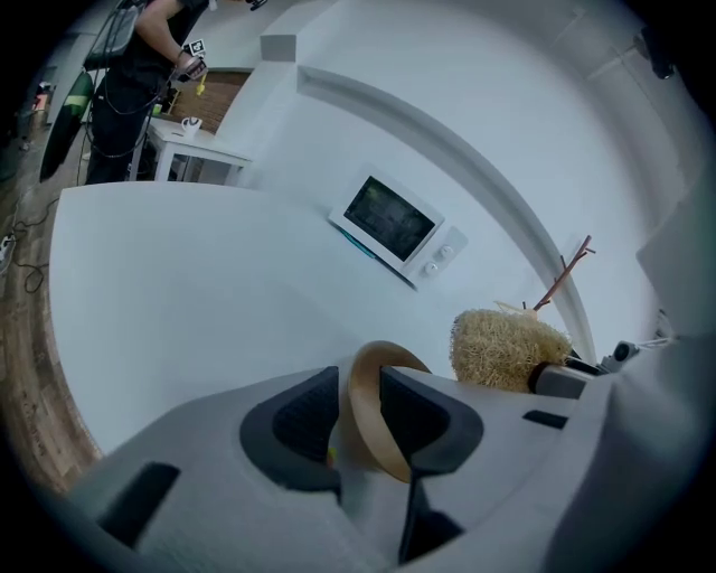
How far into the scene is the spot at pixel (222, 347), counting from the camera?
Its depth is about 10.3 centimetres.
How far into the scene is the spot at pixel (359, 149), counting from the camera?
Its depth is about 85.3 centimetres.
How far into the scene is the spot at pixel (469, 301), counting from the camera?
Its depth is about 100.2 centimetres.
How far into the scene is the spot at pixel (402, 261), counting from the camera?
Its depth is about 55.5 centimetres.
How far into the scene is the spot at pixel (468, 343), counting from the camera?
Its depth is about 9.8 centimetres.
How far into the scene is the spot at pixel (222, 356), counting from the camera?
Its depth is about 9.9 centimetres.
